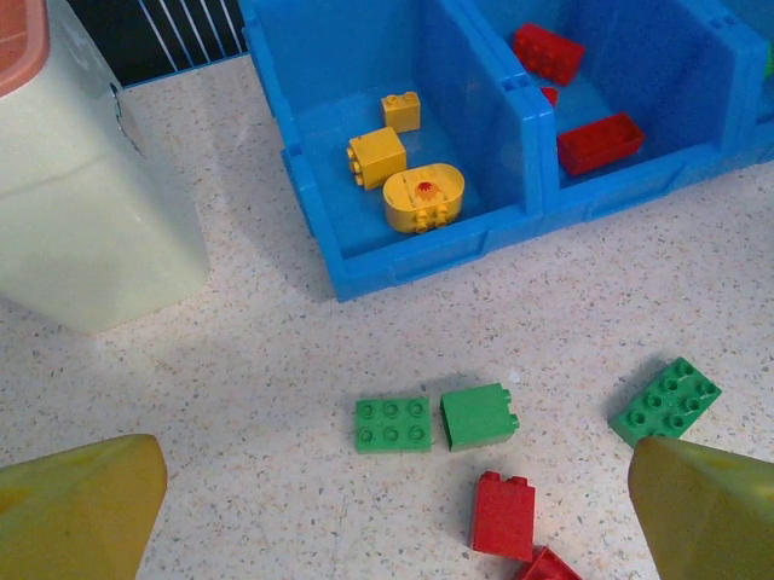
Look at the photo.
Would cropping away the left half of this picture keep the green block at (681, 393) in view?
yes
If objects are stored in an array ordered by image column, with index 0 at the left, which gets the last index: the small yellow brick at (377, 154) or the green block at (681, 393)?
the green block
